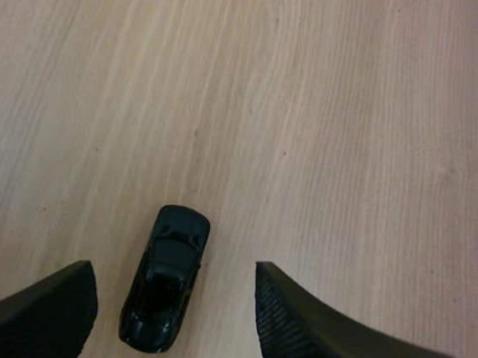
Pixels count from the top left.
The actual length of the small black toy car is close to 0.068 meters.
The small black toy car is approximately 0.027 meters in width.
